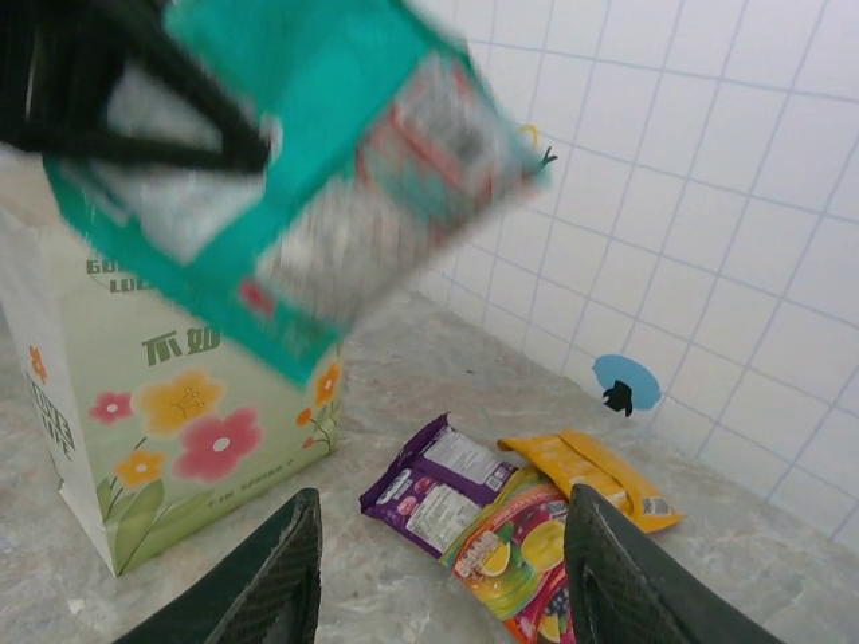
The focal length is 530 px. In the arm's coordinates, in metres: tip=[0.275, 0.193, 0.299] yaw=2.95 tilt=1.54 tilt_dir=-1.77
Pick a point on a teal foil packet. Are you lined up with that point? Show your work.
Teal foil packet: pixel (397, 150)
Spot straight below the gripper: below the image
Gap right in the image ~ -0.021 m
Gap up in the image ~ 0.112 m
Image right, in the arm's axes = (cos(yaw), sin(yaw)) = (cos(2.95), sin(2.95)) = (-0.982, 0.190)
Image up, in the arm's axes = (-sin(yaw), cos(yaw)) = (-0.190, -0.982)
Move = gap right * image right + gap up * image up = -0.021 * (-0.982, 0.190) + 0.112 * (-0.190, -0.982) = (-0.001, -0.114) m
New position = tip + move = (0.275, 0.193) + (-0.001, -0.114) = (0.274, 0.079) m
Length of the move = sqrt((-0.001)**2 + (-0.114)**2) = 0.114 m
Lined up (within 0.02 m)? 0.114 >= 0.02, so no
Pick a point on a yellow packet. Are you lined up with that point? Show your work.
Yellow packet: pixel (568, 456)
Spot straight below the gripper: below the image
Gap right in the image ~ 0.146 m
Gap up in the image ~ 0.302 m
Image right, in the arm's axes = (cos(yaw), sin(yaw)) = (cos(2.95), sin(2.95)) = (-0.982, 0.190)
Image up, in the arm's axes = (-sin(yaw), cos(yaw)) = (-0.190, -0.982)
Move = gap right * image right + gap up * image up = 0.146 * (-0.982, 0.190) + 0.302 * (-0.190, -0.982) = (-0.201, -0.269) m
New position = tip + move = (0.275, 0.193) + (-0.201, -0.269) = (0.074, -0.076) m
Length of the move = sqrt((-0.201)**2 + (-0.269)**2) = 0.336 m
Lined up (within 0.02 m)? 0.336 >= 0.02, so no
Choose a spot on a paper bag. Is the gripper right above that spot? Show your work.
Paper bag: pixel (171, 428)
Spot straight below the gripper: below the image
Gap right in the image ~ -0.158 m
Gap up in the image ~ 0.201 m
Image right, in the arm's axes = (cos(yaw), sin(yaw)) = (cos(2.95), sin(2.95)) = (-0.982, 0.190)
Image up, in the arm's axes = (-sin(yaw), cos(yaw)) = (-0.190, -0.982)
Move = gap right * image right + gap up * image up = -0.158 * (-0.982, 0.190) + 0.201 * (-0.190, -0.982) = (0.117, -0.227) m
New position = tip + move = (0.275, 0.193) + (0.117, -0.227) = (0.392, -0.034) m
Length of the move = sqrt(0.117**2 + (-0.227)**2) = 0.255 m
Lined up (within 0.02 m)? 0.255 >= 0.02, so no
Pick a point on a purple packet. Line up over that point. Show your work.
Purple packet: pixel (443, 476)
Spot straight below the gripper: below the image
Gap right in the image ~ 0.033 m
Gap up in the image ~ 0.276 m
Image right, in the arm's axes = (cos(yaw), sin(yaw)) = (cos(2.95), sin(2.95)) = (-0.982, 0.190)
Image up, in the arm's axes = (-sin(yaw), cos(yaw)) = (-0.190, -0.982)
Move = gap right * image right + gap up * image up = 0.033 * (-0.982, 0.190) + 0.276 * (-0.190, -0.982) = (-0.085, -0.265) m
New position = tip + move = (0.275, 0.193) + (-0.085, -0.265) = (0.190, -0.072) m
Length of the move = sqrt((-0.085)**2 + (-0.265)**2) = 0.278 m
Lined up before moving (within 0.02 m)? 0.278 >= 0.02, so no
